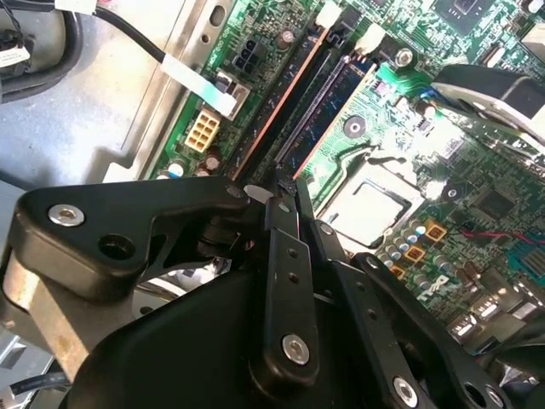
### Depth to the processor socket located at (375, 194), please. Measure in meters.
0.192 m

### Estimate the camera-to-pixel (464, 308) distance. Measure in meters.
0.248 m

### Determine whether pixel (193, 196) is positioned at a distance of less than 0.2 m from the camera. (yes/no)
yes

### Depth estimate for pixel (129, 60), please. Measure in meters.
0.171 m

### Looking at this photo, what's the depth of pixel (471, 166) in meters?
0.191 m

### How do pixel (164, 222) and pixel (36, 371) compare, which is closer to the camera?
pixel (164, 222)

